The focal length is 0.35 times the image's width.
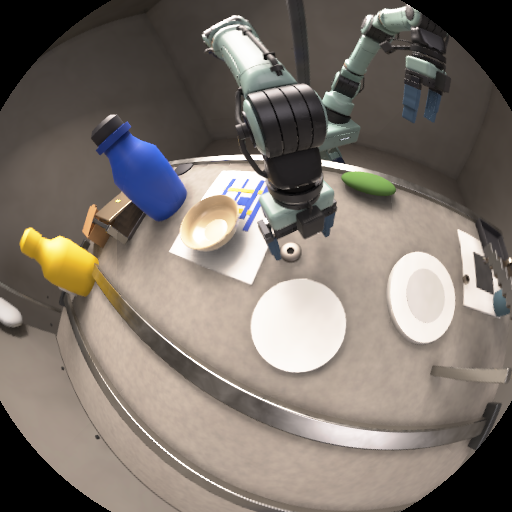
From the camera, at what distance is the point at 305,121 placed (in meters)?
0.105

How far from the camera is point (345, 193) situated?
15.11 inches

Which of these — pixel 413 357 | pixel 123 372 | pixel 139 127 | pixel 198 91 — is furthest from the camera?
pixel 198 91

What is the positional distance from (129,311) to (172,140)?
2.230 metres

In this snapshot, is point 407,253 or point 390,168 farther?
point 390,168

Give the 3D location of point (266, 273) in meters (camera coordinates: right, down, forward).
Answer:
(0.021, 0.035, 0.349)

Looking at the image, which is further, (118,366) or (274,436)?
(118,366)

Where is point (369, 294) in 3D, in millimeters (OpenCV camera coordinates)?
(210, 71, 276)

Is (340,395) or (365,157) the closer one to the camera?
(340,395)

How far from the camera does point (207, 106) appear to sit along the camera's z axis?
1741mm

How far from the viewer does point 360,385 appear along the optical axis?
0.210m

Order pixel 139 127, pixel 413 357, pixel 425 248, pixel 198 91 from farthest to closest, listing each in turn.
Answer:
pixel 198 91, pixel 139 127, pixel 425 248, pixel 413 357

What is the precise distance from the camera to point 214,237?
0.407m

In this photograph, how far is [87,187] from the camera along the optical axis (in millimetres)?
1043

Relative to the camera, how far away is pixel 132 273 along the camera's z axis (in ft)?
1.502

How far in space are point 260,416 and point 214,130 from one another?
2944mm

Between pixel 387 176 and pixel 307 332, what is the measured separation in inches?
17.70

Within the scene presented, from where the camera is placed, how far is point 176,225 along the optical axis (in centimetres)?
48.6

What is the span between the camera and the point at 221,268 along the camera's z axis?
0.374m

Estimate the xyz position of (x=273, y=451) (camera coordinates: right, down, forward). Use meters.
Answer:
(0.033, 0.365, 0.183)

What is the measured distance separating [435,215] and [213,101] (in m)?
2.562

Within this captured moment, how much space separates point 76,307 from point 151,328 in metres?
0.637

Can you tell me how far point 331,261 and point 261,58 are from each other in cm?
33.8
